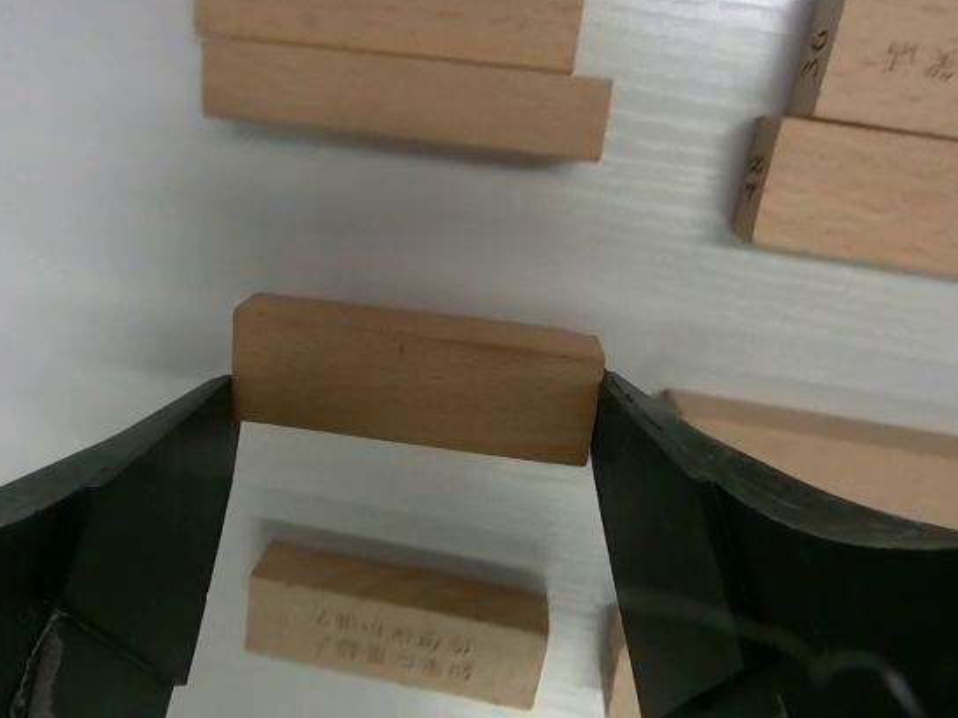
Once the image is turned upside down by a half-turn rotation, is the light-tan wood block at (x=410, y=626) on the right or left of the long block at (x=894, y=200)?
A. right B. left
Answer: A.
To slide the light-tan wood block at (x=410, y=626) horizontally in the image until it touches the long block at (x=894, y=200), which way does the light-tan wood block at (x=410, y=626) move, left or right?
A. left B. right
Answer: B.
